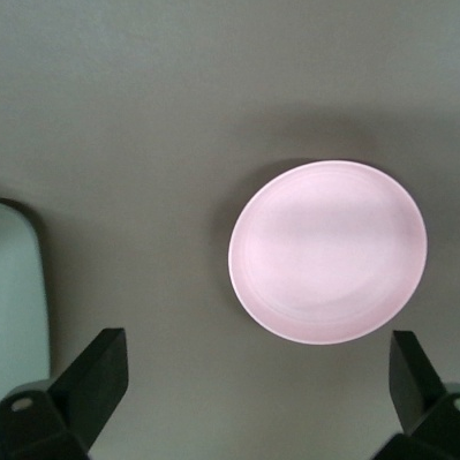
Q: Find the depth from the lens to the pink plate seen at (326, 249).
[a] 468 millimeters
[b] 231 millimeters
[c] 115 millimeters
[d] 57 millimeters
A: a
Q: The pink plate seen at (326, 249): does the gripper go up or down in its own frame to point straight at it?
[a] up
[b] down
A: b
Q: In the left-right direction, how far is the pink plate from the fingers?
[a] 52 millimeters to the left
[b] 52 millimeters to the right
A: b
